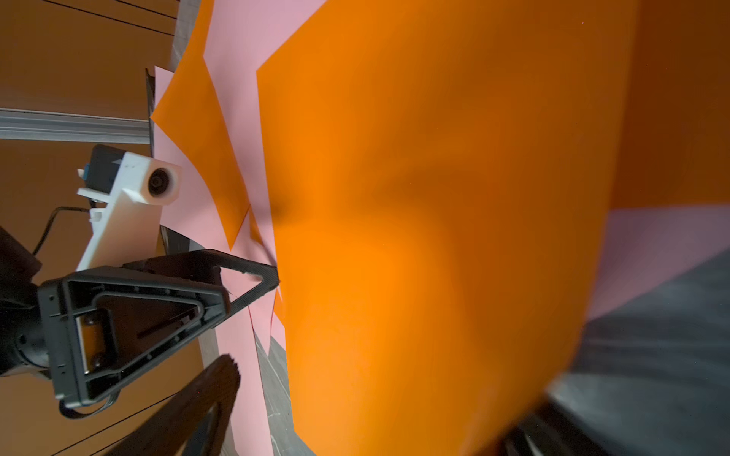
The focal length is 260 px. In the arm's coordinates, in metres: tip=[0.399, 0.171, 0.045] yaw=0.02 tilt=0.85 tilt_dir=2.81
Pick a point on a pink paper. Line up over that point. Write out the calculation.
Pink paper: at (657, 243)
Spot straight below the gripper: (416, 327)
Offset right in the picture ≈ 0.066 m
Offset up in the picture ≈ 0.052 m
Picture right, in the arm's axes = (cos(yaw), sin(yaw)) = (cos(0.02), sin(0.02)) = (1.000, 0.020)
Picture up, in the arm's axes = (-sin(yaw), cos(yaw)) = (-0.020, 1.000)
Move = offset right * picture right + offset up * picture up = 0.066 * (1.000, 0.020) + 0.052 * (-0.020, 1.000) = (0.065, 0.053) m
New position = tip + move = (0.399, 0.171) + (0.065, 0.053) = (0.464, 0.224) m
Distance to move = sqrt(0.065^2 + 0.053^2) = 0.084 m
Lined up before moving (within 0.02 m)? 0.084 >= 0.02, so no
